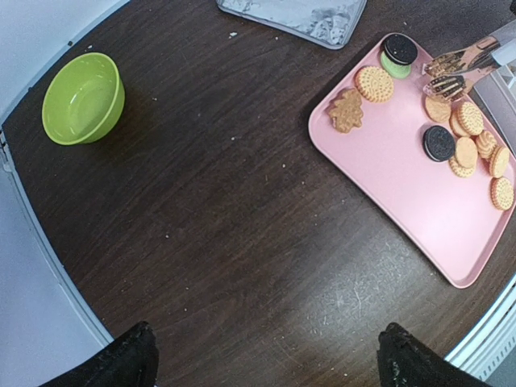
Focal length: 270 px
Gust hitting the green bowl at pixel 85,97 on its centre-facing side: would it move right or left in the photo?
left
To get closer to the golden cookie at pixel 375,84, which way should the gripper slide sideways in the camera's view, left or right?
right
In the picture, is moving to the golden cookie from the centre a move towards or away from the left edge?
away from
